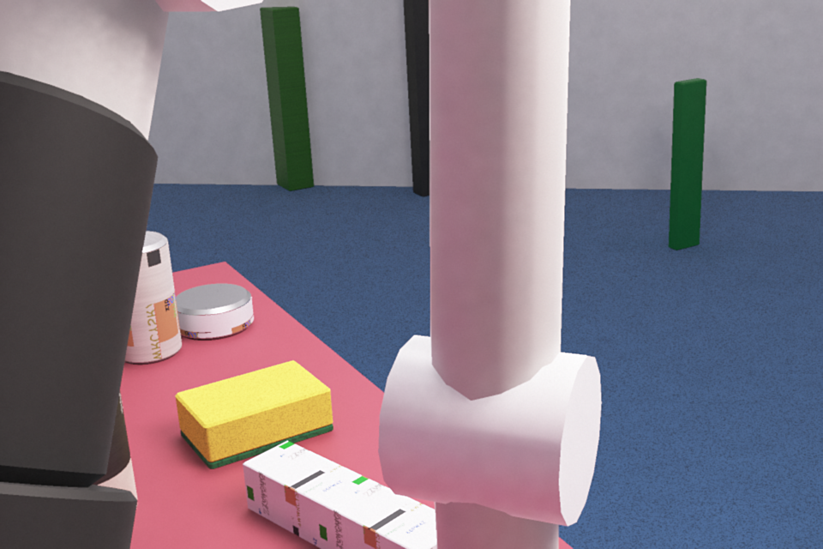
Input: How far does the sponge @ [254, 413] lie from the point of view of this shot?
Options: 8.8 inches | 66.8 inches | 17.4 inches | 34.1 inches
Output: 34.1 inches
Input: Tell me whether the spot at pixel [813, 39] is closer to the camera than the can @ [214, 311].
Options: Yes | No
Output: No
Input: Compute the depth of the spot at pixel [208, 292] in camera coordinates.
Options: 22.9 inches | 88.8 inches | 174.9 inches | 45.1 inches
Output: 45.1 inches
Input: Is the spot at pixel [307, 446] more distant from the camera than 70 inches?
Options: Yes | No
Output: No
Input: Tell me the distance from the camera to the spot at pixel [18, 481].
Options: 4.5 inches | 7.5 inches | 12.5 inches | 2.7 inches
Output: 7.5 inches
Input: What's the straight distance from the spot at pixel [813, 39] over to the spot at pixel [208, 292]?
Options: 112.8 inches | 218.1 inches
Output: 112.8 inches
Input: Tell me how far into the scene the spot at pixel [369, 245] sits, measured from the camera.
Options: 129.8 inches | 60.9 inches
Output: 129.8 inches
